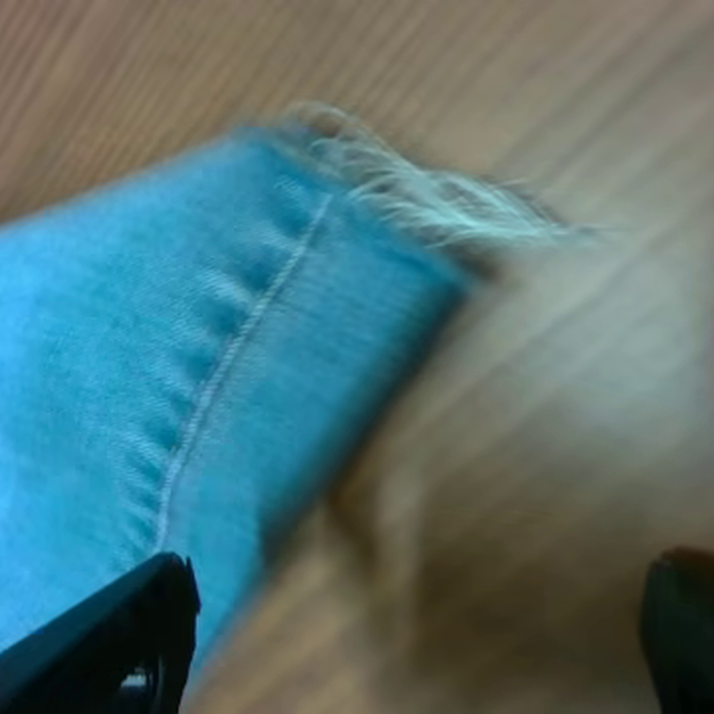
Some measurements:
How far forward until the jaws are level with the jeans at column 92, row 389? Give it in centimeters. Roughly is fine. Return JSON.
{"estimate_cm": 5}
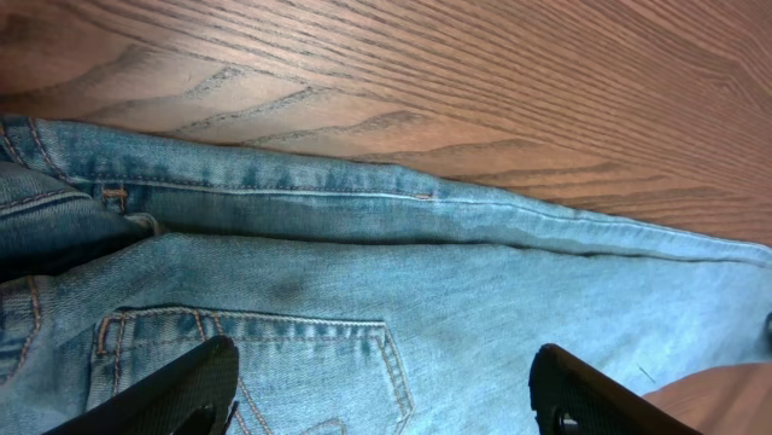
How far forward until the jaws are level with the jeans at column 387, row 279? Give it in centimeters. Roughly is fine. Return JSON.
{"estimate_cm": 10}
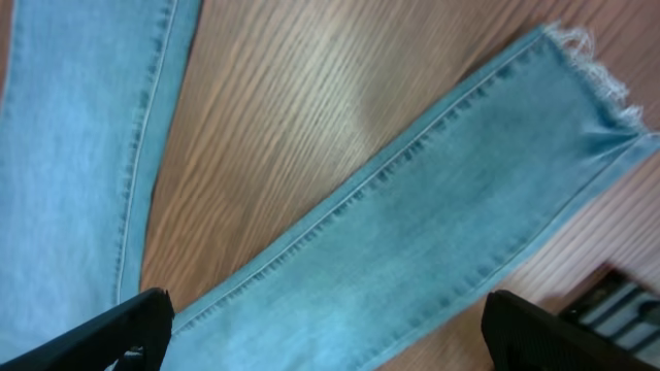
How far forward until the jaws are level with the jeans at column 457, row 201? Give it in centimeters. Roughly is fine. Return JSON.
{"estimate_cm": 18}
